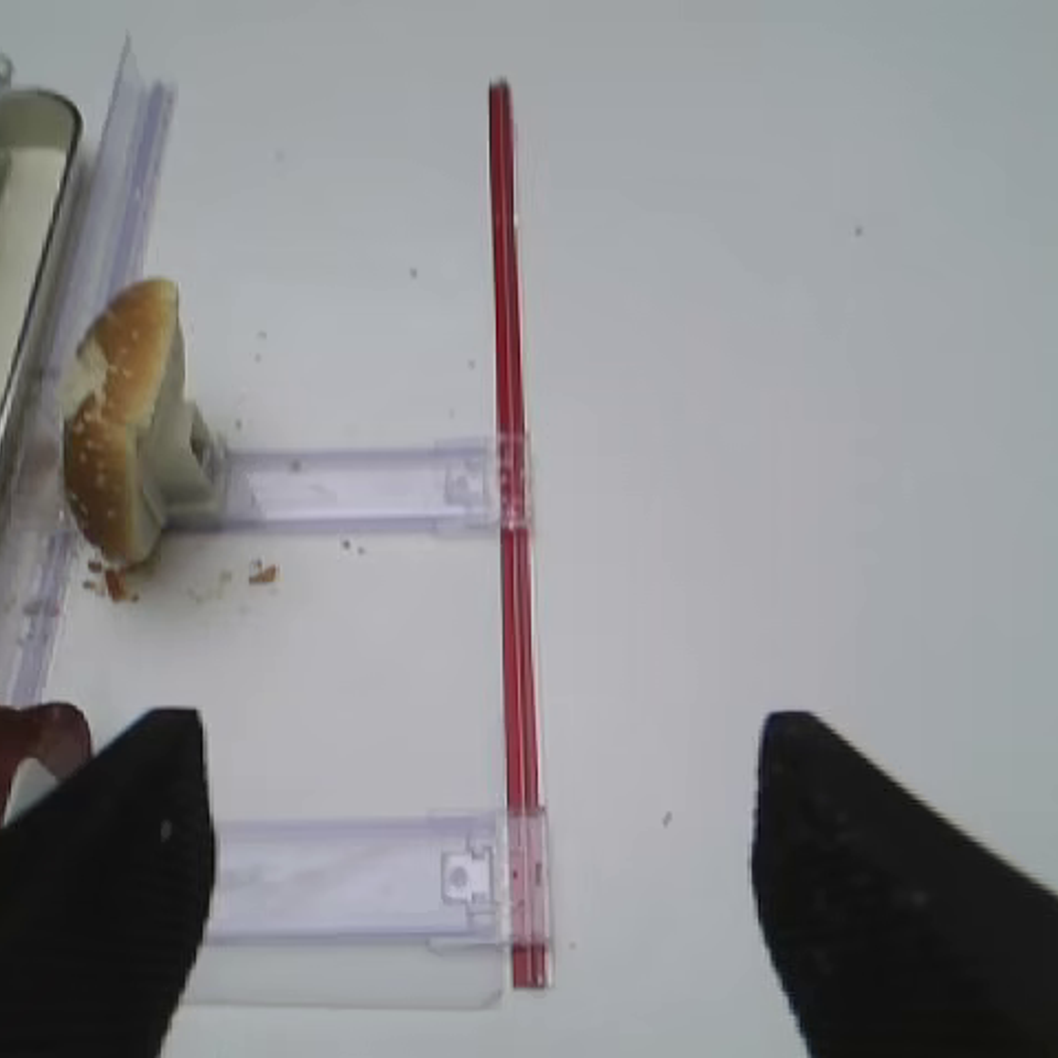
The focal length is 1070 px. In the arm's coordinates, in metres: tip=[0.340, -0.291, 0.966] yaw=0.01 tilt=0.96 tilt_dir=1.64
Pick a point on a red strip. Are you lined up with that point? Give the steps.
Red strip: at (519, 688)
Where the gripper would land if lowered vertically: (535, 1040)
Error right in the picture ≈ -0.003 m
Error up in the picture ≈ 0.104 m
Picture right, in the arm's axes = (cos(yaw), sin(yaw)) = (cos(0.01), sin(0.01)) = (1.000, 0.010)
Picture up, in the arm's axes = (-sin(yaw), cos(yaw)) = (-0.010, 1.000)
Move = error right * picture right + error up * picture up = -0.003 * (1.000, 0.010) + 0.104 * (-0.010, 1.000) = (-0.004, 0.104) m
New position = tip + move = (0.340, -0.291) + (-0.004, 0.104) = (0.336, -0.187) m
Distance to move = sqrt((-0.004)^2 + 0.104^2) = 0.104 m
Lined up (within 0.02 m)? 0.104 >= 0.02, so no
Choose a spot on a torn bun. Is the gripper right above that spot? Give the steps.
Torn bun: at (137, 446)
Where the gripper would land if lowered vertically: (535, 1040)
Error right in the picture ≈ -0.113 m
Error up in the picture ≈ 0.151 m
Picture right, in the arm's axes = (cos(yaw), sin(yaw)) = (cos(0.01), sin(0.01)) = (1.000, 0.010)
Picture up, in the arm's axes = (-sin(yaw), cos(yaw)) = (-0.010, 1.000)
Move = error right * picture right + error up * picture up = -0.113 * (1.000, 0.010) + 0.151 * (-0.010, 1.000) = (-0.115, 0.150) m
New position = tip + move = (0.340, -0.291) + (-0.115, 0.150) = (0.225, -0.141) m
Distance to move = sqrt((-0.115)^2 + 0.150^2) = 0.189 m
Lined up (within 0.02 m)? 0.189 >= 0.02, so no
